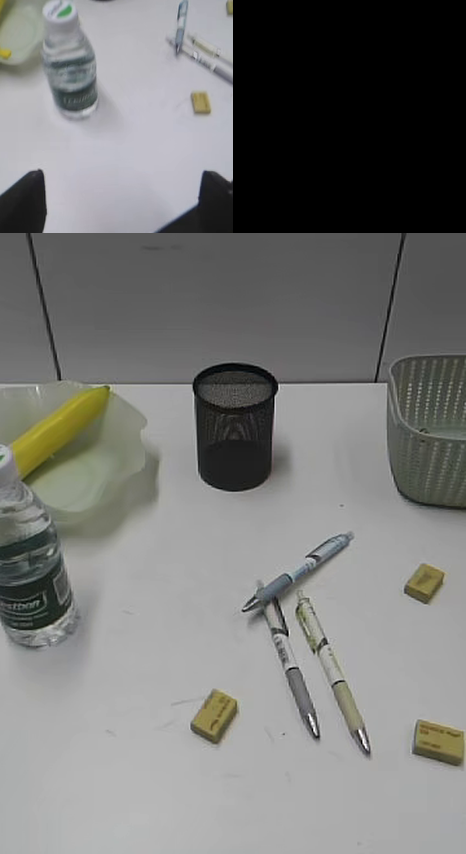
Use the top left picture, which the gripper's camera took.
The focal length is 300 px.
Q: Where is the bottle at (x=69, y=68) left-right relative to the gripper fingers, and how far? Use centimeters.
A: 5.0 cm to the left.
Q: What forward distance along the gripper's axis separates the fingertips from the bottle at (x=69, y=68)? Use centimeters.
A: 19.8 cm.
